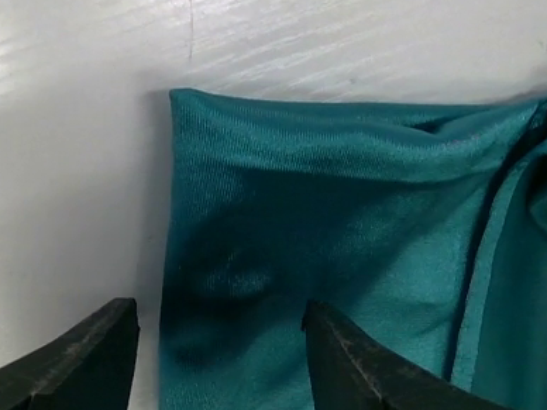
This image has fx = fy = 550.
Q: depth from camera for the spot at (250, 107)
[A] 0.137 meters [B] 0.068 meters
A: A
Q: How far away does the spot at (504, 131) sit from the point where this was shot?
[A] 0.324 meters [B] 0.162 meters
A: B
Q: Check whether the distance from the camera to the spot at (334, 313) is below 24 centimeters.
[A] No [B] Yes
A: B
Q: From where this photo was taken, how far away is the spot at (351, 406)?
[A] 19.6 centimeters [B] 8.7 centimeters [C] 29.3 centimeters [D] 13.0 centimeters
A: B
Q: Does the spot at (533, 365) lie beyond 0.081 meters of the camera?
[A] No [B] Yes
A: B
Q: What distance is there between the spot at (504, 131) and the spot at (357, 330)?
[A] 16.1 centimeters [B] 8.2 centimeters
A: B
